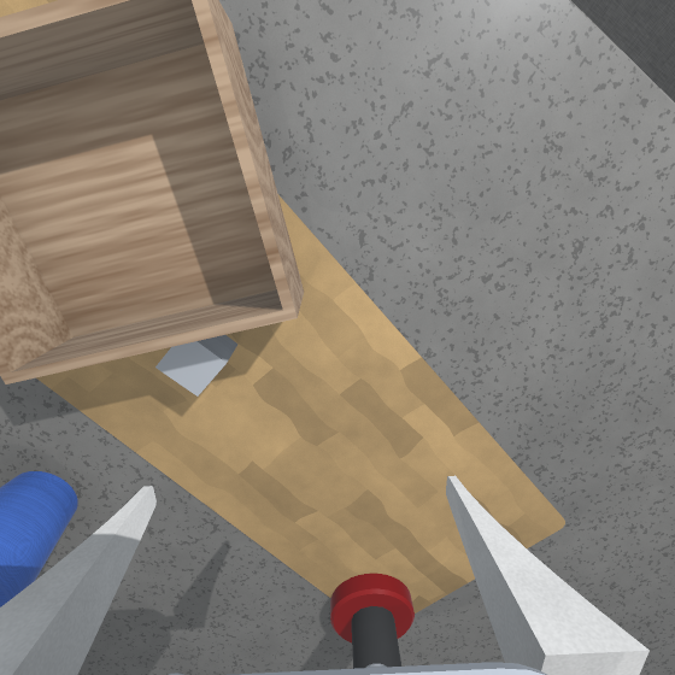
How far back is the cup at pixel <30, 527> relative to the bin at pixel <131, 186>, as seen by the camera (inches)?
1.7
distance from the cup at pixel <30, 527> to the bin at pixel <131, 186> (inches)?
11.0
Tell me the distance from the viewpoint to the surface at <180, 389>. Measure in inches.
12.5
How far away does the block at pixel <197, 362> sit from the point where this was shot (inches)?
10.5
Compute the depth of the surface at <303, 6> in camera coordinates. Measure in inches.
8.9
